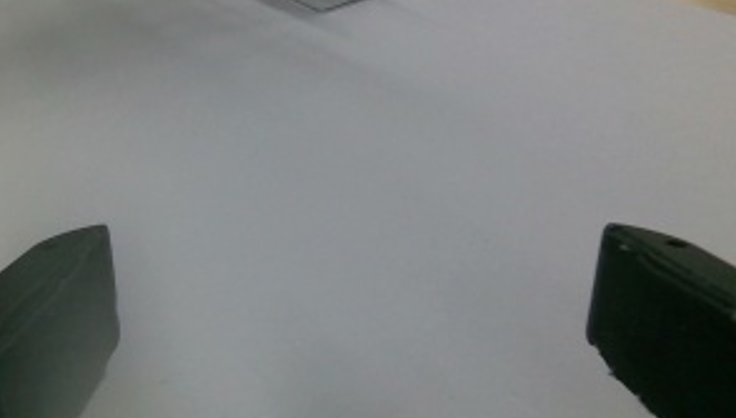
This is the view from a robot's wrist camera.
**Question:** Checking: how far is the spot at pixel x=133, y=111 from my camera right now?
**Answer:** Approximately 28.5cm.

**Question:** Tell me the distance between the spot at pixel x=481, y=259 and the spot at pixel x=13, y=193.
**Answer:** Approximately 20.5cm.

**Question:** How much farther into the scene does the spot at pixel x=351, y=33 lie than the spot at pixel x=481, y=259?
**Answer:** Approximately 15.6cm.

**Question:** If you measured straight from the spot at pixel x=351, y=33 to the spot at pixel x=133, y=111 with a ruler, what would you get?
**Answer:** Approximately 15.0cm.

**Question:** The spot at pixel x=13, y=193 vs the spot at pixel x=519, y=66: is the first one nearer the camera? Reply YES or NO.
**Answer:** YES.

**Question:** Tell me the distance from the viewpoint to the spot at pixel x=439, y=168.
**Answer:** Approximately 24.4cm.

**Question:** Camera distance of the spot at pixel x=386, y=171?
**Answer:** Approximately 24.2cm.

